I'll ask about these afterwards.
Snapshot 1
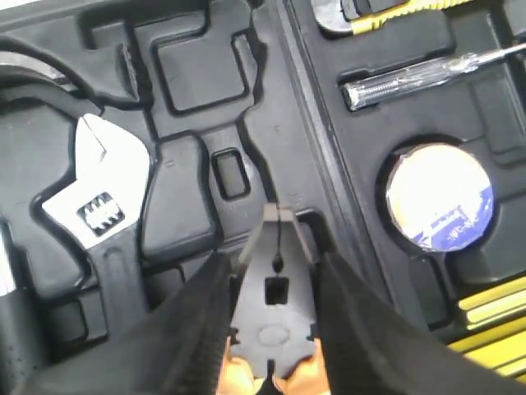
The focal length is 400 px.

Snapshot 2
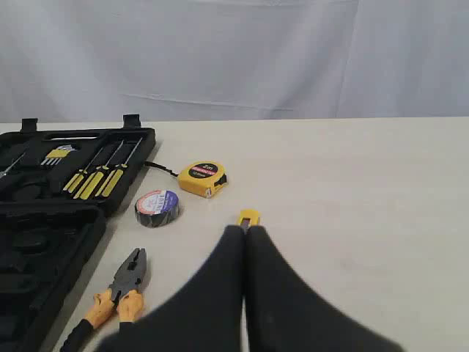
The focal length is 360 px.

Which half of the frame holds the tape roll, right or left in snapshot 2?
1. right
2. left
2. left
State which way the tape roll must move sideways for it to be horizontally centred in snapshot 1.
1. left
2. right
1. left
